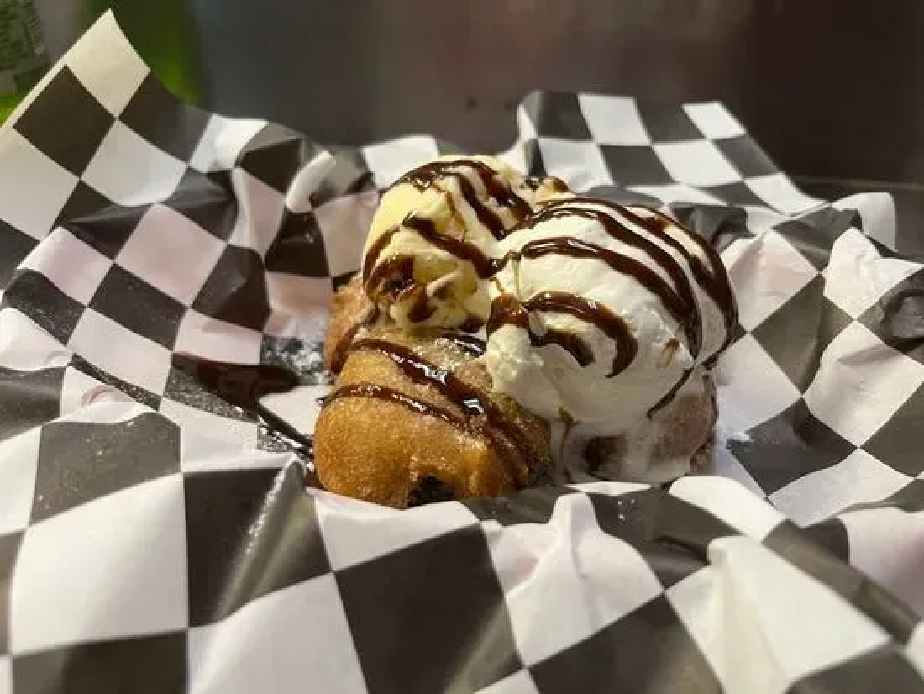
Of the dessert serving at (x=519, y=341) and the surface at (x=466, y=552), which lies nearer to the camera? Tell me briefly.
The surface at (x=466, y=552), I think.

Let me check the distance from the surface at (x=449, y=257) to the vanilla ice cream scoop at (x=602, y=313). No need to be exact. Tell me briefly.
Just about 0.05 m.

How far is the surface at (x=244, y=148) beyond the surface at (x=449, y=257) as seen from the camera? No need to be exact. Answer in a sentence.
The surface at (x=244, y=148) is farther by 0.09 m.

